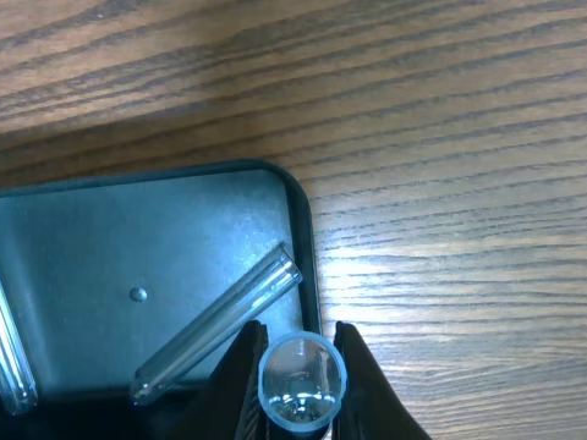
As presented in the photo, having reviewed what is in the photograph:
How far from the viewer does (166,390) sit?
0.212m

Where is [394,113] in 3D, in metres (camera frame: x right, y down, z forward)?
(0.046, -0.048, 0.180)

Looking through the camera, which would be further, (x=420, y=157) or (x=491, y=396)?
(x=491, y=396)

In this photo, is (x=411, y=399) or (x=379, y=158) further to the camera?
(x=411, y=399)

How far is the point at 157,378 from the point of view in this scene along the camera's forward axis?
0.689 ft

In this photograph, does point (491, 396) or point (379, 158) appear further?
point (491, 396)

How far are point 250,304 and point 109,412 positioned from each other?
0.095 m

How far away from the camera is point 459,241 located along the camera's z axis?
7.62 inches

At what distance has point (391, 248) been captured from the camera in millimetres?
195

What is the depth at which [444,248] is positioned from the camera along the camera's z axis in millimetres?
195

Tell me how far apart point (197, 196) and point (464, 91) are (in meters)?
0.130

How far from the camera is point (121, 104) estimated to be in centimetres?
17.8

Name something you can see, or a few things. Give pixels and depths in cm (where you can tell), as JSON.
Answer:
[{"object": "diagonal tube", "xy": [217, 329], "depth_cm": 20.4}, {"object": "clear held tube", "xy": [302, 375]}, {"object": "wooden table", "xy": [498, 183], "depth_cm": 18.7}]

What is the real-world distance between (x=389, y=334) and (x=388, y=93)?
0.120 metres

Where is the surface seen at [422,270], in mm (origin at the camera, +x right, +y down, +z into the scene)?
(64, 25, 198)

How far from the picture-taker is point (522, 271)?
0.646ft

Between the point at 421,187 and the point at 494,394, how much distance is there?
124 mm

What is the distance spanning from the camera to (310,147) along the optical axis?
18.4cm
